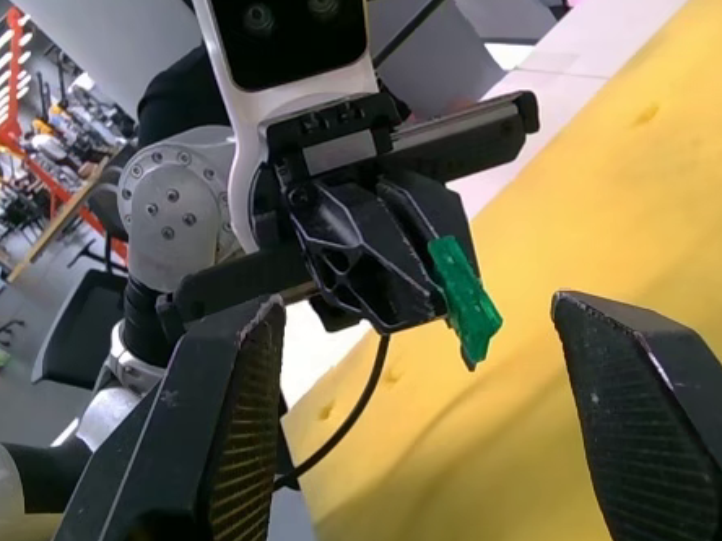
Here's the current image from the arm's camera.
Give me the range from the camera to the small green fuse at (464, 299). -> Maybe 108 millimeters.
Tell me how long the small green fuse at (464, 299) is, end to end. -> Best guess, 22 millimeters.
